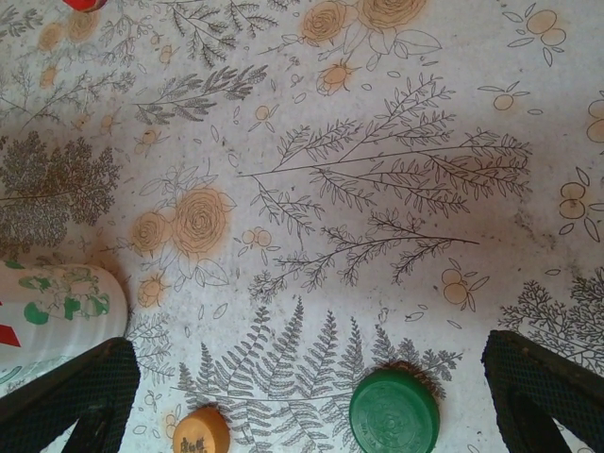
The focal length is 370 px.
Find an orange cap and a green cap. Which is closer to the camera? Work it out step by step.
Orange cap: pixel (204, 429), depth ≈ 19.5 cm
Green cap: pixel (393, 414), depth ≈ 16.2 cm
Comparison: 16.2 < 19.5
Closer: green cap
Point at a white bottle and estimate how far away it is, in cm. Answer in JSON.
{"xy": [59, 310], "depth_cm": 19.7}
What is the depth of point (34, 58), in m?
0.321
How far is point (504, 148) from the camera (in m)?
0.172
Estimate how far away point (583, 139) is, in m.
0.160
